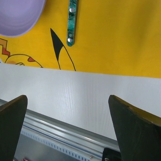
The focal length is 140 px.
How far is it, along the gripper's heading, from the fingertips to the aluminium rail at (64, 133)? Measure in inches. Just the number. 2.1
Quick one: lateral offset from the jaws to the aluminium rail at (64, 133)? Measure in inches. 0.6 left
